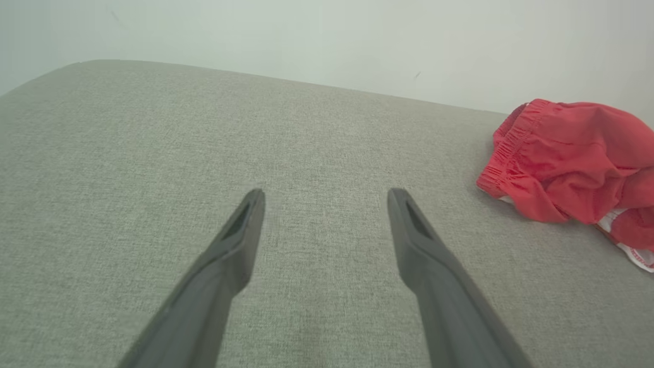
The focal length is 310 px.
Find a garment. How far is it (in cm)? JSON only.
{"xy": [582, 166], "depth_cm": 24.2}
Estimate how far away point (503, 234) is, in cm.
24.7
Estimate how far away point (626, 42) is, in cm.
60.1
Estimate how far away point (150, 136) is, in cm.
26.9
